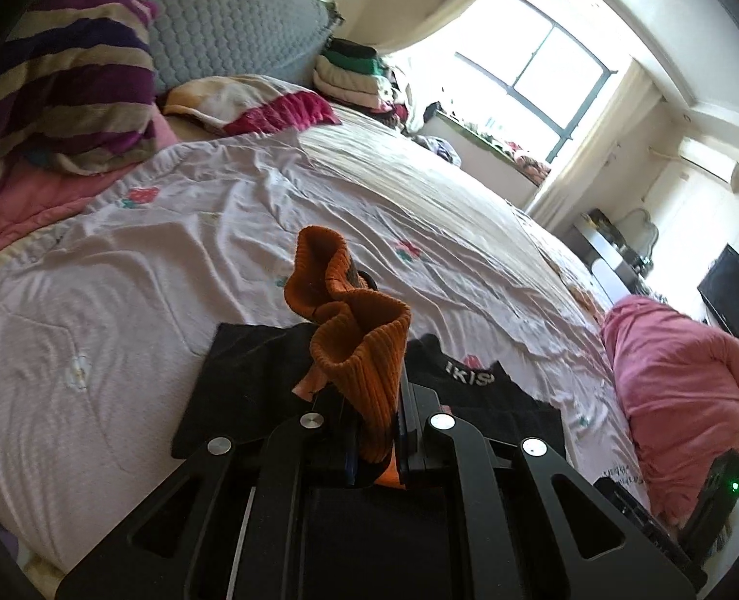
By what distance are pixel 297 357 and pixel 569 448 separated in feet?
1.479

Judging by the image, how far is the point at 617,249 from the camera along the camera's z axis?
2.153 metres

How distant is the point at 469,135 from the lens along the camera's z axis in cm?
238.9

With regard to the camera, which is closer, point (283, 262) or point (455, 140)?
point (283, 262)

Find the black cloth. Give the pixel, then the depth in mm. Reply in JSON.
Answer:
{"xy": [240, 380], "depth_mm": 237}

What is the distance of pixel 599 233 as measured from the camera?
223.4cm

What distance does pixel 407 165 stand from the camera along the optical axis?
107.4 cm

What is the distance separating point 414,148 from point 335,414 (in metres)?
1.554

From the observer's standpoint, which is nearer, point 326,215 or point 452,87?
point 326,215

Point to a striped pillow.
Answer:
(66,81)

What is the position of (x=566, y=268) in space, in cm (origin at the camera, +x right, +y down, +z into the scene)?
(92.7, -14.3, 118.8)

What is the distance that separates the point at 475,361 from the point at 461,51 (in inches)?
134.76

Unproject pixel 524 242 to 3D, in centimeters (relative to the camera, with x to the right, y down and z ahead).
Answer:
(64.3, -23.6, 110.9)

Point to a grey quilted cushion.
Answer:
(230, 27)

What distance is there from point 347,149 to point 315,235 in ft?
2.906

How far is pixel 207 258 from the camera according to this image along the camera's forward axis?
309mm

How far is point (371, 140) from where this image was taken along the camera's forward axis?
1103mm

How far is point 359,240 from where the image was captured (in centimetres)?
50.3

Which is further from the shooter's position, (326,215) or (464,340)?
(326,215)

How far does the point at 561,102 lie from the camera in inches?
93.50
